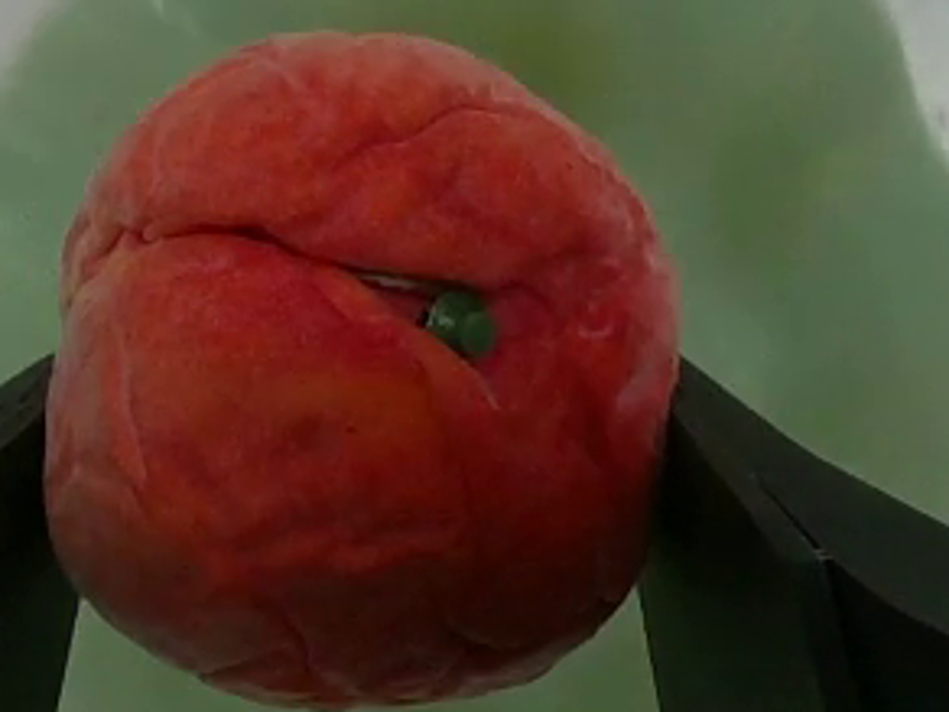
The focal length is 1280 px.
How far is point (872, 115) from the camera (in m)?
0.226
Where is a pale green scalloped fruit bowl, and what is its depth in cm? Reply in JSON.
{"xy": [885, 235], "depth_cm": 23.0}
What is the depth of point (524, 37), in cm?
27.3
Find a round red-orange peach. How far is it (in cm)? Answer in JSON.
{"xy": [365, 365], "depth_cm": 10.4}
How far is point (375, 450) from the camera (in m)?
0.104
